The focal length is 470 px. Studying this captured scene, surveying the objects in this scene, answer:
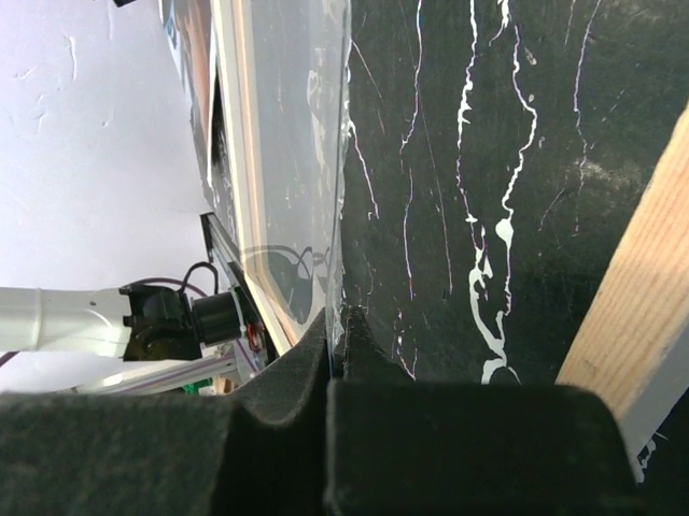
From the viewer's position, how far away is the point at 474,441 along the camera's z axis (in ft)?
0.101

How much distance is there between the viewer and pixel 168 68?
0.731 m

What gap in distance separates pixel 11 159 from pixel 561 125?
81.0cm

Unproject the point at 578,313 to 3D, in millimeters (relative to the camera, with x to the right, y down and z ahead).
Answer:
(58, 14, 112)

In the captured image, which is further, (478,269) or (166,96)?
(166,96)

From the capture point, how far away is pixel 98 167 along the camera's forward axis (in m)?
0.748

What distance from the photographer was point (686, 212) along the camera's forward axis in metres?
0.076

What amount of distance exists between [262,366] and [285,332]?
22.9cm

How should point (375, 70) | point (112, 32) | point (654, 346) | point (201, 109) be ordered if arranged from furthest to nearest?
point (112, 32) > point (201, 109) > point (375, 70) > point (654, 346)

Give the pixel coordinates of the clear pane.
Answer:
(283, 129)

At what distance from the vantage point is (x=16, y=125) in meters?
0.688

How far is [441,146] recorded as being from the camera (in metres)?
0.150

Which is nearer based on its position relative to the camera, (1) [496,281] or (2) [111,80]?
(1) [496,281]

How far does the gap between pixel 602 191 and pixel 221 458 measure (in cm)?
9.7

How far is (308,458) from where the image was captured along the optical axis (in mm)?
53

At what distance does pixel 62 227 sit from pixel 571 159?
826 mm

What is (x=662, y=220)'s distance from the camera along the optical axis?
80 millimetres

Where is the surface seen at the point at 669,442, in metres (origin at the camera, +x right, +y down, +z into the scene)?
(0.070, 0.040, 0.097)
